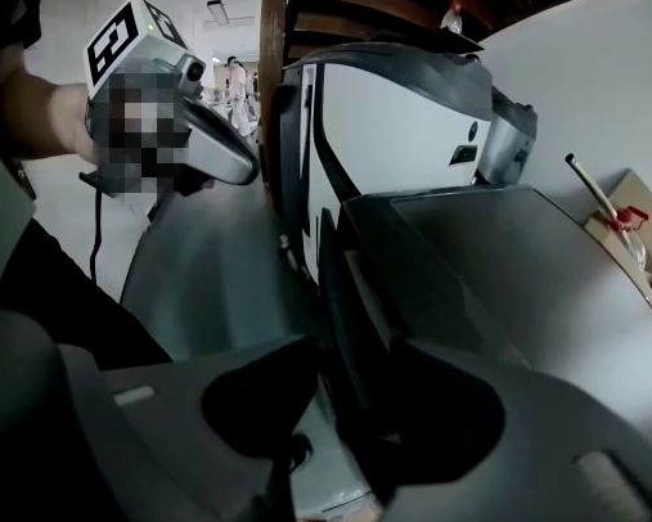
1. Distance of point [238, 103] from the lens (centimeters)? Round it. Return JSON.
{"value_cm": 333}
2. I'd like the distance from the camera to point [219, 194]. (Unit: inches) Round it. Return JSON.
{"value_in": 73}
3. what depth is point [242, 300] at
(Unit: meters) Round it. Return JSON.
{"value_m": 1.11}
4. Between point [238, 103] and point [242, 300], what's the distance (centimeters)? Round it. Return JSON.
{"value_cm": 451}
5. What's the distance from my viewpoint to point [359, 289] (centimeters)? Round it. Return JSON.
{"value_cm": 13}
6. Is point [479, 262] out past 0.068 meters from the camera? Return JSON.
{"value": true}
